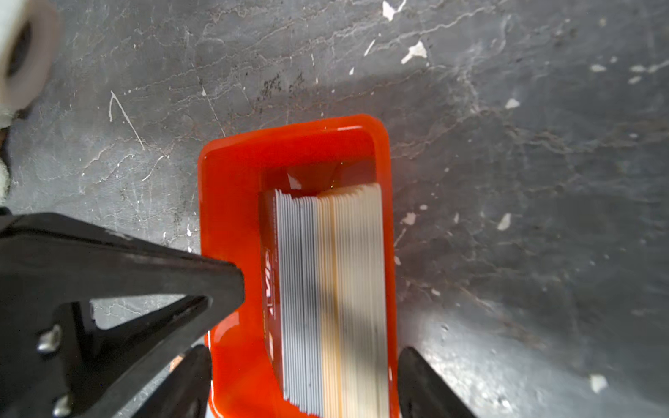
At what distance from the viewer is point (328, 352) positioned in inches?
4.44

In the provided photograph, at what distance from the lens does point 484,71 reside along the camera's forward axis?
4.92 inches

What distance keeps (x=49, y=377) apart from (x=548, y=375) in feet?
0.569

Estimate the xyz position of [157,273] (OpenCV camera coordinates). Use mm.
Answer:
(-63, 21, 94)

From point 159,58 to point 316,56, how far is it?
138 millimetres

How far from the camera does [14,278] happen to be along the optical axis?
66 millimetres

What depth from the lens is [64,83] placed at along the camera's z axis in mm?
262

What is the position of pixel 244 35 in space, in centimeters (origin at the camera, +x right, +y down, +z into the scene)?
(-5.8, -10.3, 17.1)

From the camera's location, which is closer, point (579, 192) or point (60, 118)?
point (579, 192)

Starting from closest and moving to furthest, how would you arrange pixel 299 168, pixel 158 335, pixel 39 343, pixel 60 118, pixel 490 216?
pixel 39 343
pixel 158 335
pixel 490 216
pixel 299 168
pixel 60 118

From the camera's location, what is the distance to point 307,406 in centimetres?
11.8

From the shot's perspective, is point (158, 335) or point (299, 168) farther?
point (299, 168)

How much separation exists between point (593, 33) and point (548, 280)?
8.7 cm

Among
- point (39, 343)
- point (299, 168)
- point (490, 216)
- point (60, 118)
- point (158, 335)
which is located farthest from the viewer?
point (60, 118)

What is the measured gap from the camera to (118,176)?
0.757 feet

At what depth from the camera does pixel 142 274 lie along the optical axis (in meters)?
0.091

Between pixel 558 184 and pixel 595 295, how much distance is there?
0.131 feet

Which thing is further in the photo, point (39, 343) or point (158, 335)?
point (158, 335)

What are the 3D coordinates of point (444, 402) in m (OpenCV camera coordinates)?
(0.026, 0.043, 0.072)

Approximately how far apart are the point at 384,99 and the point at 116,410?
0.159 meters

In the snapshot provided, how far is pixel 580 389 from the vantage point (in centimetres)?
12.0

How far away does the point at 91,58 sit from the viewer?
0.787 feet

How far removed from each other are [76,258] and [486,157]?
154mm
